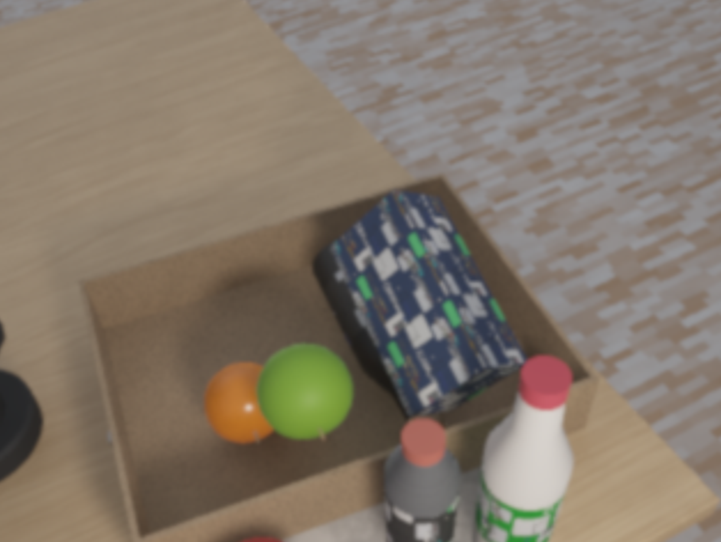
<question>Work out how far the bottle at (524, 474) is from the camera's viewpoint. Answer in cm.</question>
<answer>About 53.9 cm</answer>
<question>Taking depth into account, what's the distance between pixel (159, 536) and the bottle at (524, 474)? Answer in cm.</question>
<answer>About 27.6 cm</answer>
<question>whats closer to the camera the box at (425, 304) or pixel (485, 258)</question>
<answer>The box at (425, 304)</answer>
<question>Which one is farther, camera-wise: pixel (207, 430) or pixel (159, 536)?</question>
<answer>Pixel (207, 430)</answer>
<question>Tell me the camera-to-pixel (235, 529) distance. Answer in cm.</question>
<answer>About 63.0 cm</answer>
